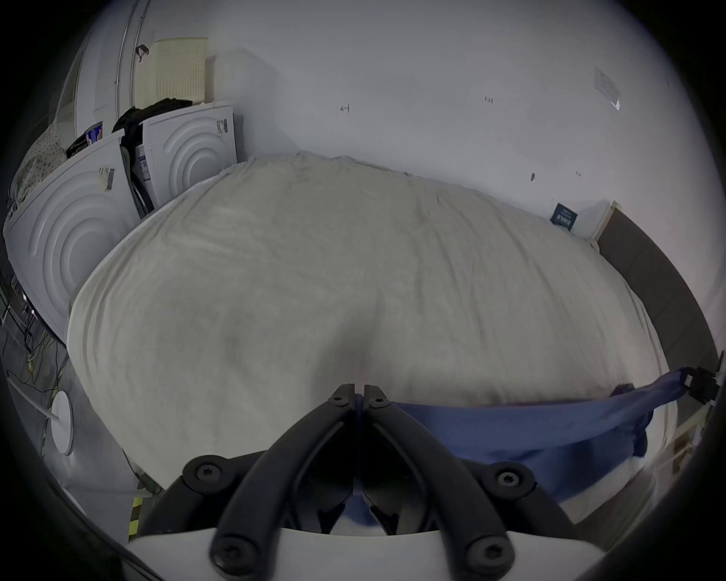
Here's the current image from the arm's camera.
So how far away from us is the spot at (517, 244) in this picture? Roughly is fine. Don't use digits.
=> four hundred ninety-nine millimetres
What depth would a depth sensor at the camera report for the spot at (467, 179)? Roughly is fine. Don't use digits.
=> nine hundred millimetres
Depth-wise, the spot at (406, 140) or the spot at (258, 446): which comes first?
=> the spot at (258, 446)
